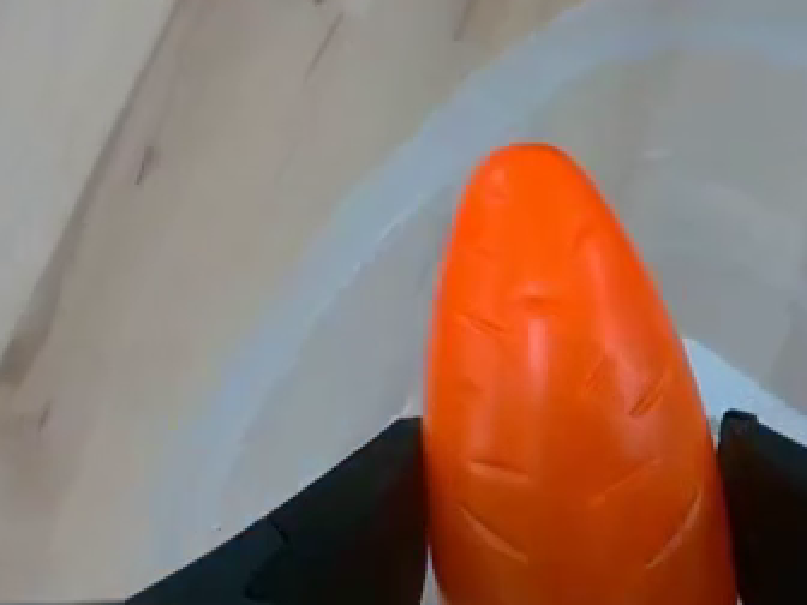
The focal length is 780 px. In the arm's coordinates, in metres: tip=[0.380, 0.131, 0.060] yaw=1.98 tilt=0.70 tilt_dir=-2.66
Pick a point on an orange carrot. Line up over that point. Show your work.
Orange carrot: pixel (575, 442)
Where the gripper would land: (569, 453)
Error right in the picture ≈ 0.000 m
Error up in the picture ≈ -0.004 m
Picture right, in the arm's axes = (cos(yaw), sin(yaw)) = (cos(1.98), sin(1.98)) = (-0.398, 0.917)
Picture up, in the arm's axes = (-sin(yaw), cos(yaw)) = (-0.917, -0.398)
Move = error right × picture right + error up × picture up = 0.000 × (-0.398, 0.917) + (-0.004) × (-0.917, -0.398) = (0.004, 0.002) m
New position = tip + move = (0.380, 0.131) + (0.004, 0.002) = (0.384, 0.133) m
Length of the move = √(0.004² + 0.002²) = 0.004 m
Lined up before the move (within 0.02 m)? 0.004 < 0.02, so yes
